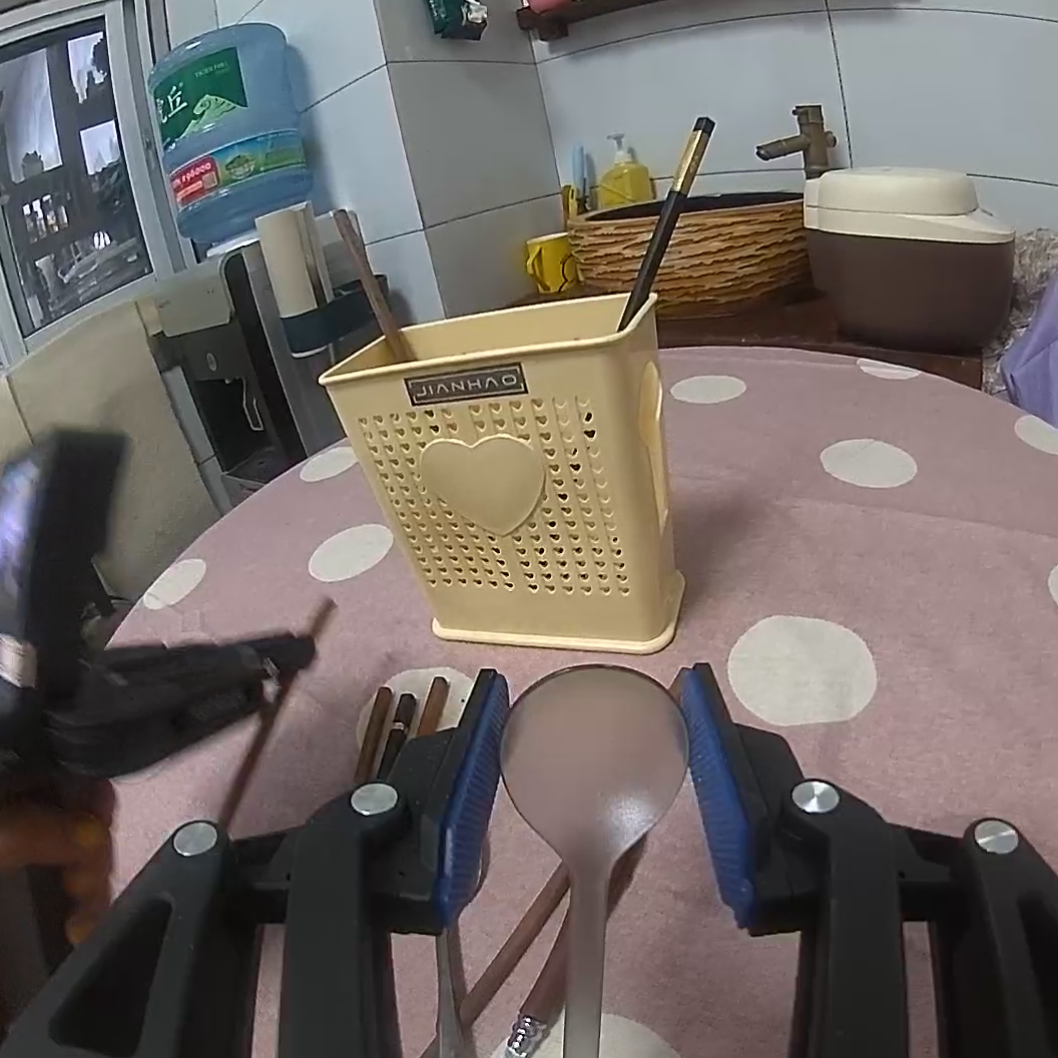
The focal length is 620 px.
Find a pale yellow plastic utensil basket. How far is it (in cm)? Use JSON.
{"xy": [513, 456], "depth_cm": 24.2}
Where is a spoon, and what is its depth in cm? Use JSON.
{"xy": [624, 781], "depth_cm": 10.5}
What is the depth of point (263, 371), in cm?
84.5
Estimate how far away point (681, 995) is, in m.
0.153
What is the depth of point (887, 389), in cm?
49.4
